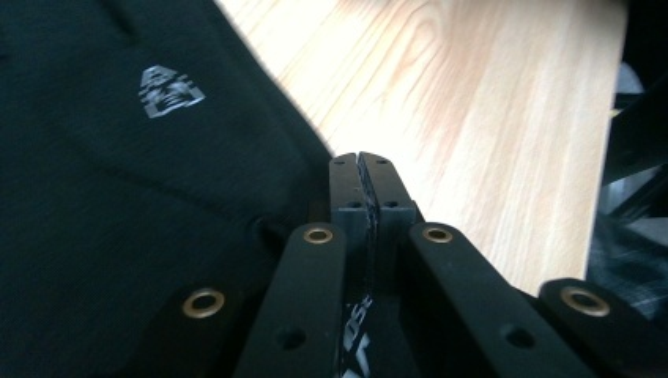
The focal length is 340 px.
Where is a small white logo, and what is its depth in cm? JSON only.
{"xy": [167, 93], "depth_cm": 10.1}
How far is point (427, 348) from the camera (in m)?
0.068
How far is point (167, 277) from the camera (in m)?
0.087
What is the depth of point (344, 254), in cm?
7.0
